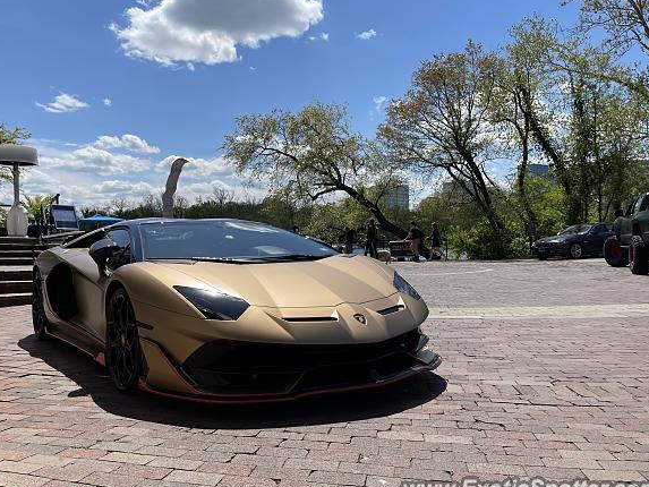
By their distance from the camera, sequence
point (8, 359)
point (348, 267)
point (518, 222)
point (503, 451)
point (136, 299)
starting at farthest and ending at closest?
point (518, 222)
point (8, 359)
point (348, 267)
point (136, 299)
point (503, 451)

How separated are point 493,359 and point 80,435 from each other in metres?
3.25

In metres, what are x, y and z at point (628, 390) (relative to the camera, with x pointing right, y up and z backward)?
(2.03, -0.98, -3.89)

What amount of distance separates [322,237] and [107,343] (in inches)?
1306

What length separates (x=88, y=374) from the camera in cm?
449

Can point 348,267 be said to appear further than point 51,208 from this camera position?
No

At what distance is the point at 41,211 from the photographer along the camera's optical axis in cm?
2391

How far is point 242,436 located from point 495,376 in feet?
6.90

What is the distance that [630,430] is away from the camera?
3083 mm

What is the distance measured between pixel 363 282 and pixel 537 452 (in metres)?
1.56

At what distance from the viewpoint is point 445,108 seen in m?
31.6

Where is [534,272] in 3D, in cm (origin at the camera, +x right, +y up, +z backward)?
(545, -75, -1513)

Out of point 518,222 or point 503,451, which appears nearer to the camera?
point 503,451

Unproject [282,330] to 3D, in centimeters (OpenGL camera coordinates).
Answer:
(-23, -48, -319)

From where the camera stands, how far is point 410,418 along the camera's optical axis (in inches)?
130

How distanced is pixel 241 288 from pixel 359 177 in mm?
33079

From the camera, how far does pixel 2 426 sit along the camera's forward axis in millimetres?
3228

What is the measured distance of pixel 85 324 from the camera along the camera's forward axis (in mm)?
4593

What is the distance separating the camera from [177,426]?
320 cm

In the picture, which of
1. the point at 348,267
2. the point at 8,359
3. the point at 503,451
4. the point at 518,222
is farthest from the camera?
the point at 518,222

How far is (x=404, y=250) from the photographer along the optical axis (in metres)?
24.8

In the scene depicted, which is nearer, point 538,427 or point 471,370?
point 538,427

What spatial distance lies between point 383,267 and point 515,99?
93.5 feet
